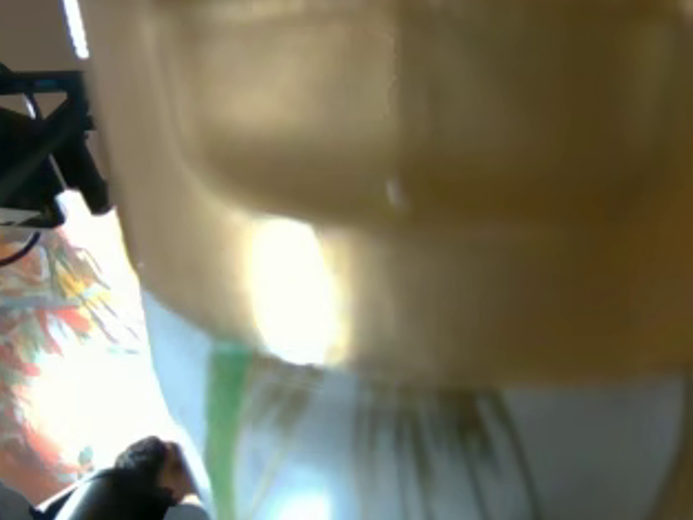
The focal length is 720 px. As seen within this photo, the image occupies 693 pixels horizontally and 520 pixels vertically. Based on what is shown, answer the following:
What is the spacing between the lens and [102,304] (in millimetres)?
3152

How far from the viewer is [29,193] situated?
455mm

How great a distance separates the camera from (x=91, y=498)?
503 mm

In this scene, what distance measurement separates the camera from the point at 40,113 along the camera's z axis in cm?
45.6

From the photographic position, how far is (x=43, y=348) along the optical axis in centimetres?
321.5

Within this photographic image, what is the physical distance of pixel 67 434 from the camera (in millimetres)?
3242
